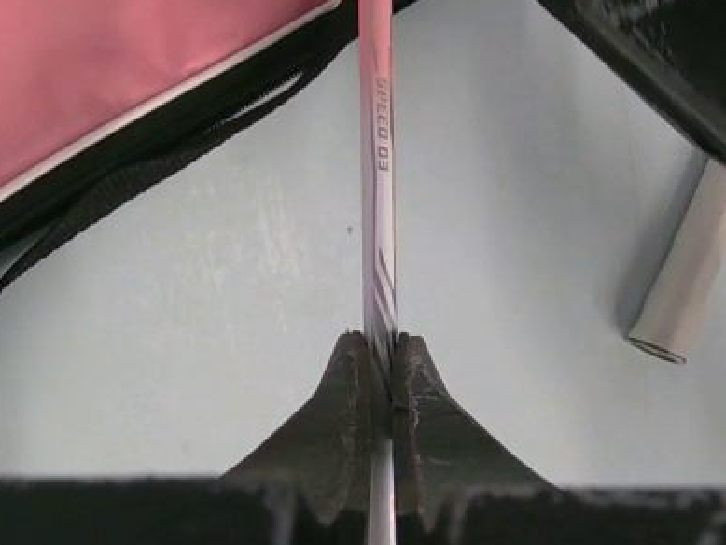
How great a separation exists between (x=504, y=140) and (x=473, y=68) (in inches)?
1.33

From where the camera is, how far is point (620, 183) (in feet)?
1.130

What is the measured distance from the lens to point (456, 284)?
30.4cm

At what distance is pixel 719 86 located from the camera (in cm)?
14.6

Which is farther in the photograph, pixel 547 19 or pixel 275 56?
pixel 547 19

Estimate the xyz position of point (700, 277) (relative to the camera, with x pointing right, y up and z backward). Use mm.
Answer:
(166, -2, -349)

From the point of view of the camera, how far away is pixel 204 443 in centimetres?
25.8

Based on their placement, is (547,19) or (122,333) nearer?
(122,333)

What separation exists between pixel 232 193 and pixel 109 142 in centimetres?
4.8

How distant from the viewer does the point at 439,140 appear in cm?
28.8

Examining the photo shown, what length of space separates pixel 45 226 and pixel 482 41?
0.585ft

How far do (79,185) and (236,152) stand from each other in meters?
0.056

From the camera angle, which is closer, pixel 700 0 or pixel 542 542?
pixel 542 542

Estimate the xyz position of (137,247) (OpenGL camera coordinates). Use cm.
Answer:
(-7.2, 0.8, -23.5)

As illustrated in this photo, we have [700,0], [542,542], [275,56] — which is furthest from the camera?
[275,56]

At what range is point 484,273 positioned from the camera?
12.23 inches

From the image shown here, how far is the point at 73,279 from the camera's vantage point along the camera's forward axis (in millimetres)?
227

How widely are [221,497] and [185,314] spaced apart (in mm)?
219

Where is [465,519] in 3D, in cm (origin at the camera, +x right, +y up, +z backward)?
(0.5, -1.2, -3.5)

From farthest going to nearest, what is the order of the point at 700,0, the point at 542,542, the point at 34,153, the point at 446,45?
the point at 446,45, the point at 34,153, the point at 700,0, the point at 542,542

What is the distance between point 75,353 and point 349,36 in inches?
5.40

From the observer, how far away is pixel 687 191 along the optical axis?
37.0cm

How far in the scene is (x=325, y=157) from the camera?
0.264 meters
